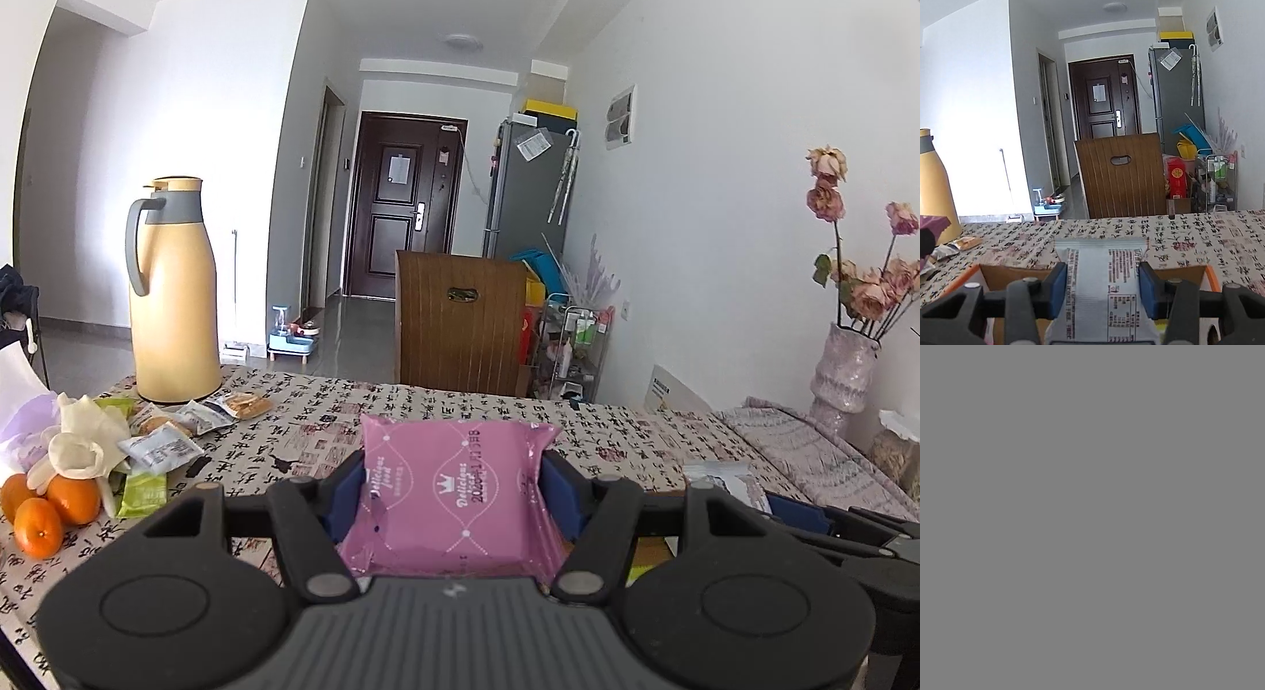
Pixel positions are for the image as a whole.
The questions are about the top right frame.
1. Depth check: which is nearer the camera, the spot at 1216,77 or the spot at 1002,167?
spot at 1216,77
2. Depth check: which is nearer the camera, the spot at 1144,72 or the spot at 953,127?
spot at 953,127
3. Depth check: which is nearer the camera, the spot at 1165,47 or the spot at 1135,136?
spot at 1135,136
